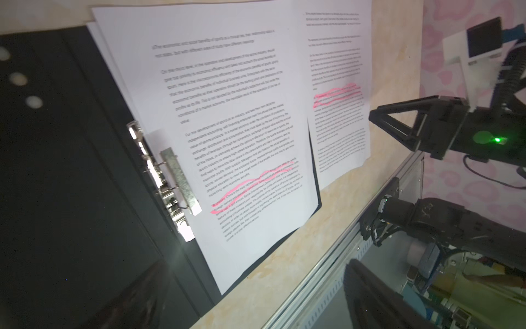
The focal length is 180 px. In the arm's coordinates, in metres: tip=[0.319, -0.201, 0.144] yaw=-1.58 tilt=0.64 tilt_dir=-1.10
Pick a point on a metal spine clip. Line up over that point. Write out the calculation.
Metal spine clip: at (165, 190)
Where the gripper would land: (192, 200)
Error right in the image ≈ -0.022 m
Error up in the image ≈ 0.010 m
Image right, in the arm's axes = (cos(yaw), sin(yaw)) = (cos(-1.58), sin(-1.58)) = (-0.009, -1.000)
Image up, in the arm's axes = (-sin(yaw), cos(yaw)) = (1.000, -0.009)
Move = error right × image right + error up × image up = -0.022 × (-0.009, -1.000) + 0.010 × (1.000, -0.009) = (0.010, 0.022) m
New position = tip + move = (0.319, -0.201) + (0.010, 0.022) = (0.329, -0.179) m
Distance to move = √(0.010² + 0.022²) = 0.024 m
Lined up to begin with (within 0.02 m)? 0.024 ≥ 0.02, so no
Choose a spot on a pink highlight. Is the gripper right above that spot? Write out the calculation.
Pink highlight: at (276, 170)
Where the gripper would land: (192, 200)
Error right in the image ≈ 0.127 m
Error up in the image ≈ 0.009 m
Image right, in the arm's axes = (cos(yaw), sin(yaw)) = (cos(-1.58), sin(-1.58)) = (-0.009, -1.000)
Image up, in the arm's axes = (-sin(yaw), cos(yaw)) = (1.000, -0.009)
Move = error right × image right + error up × image up = 0.127 × (-0.009, -1.000) + 0.009 × (1.000, -0.009) = (0.008, -0.127) m
New position = tip + move = (0.319, -0.201) + (0.008, -0.127) = (0.327, -0.328) m
Distance to move = √(0.008² + (-0.127)²) = 0.127 m
Lined up (within 0.02 m)? 0.127 ≥ 0.02, so no
